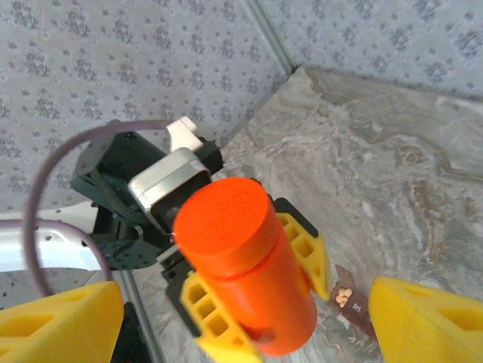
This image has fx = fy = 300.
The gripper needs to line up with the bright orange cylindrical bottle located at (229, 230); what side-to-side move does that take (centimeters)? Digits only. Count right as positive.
-0.7
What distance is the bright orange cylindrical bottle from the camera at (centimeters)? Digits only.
13.2
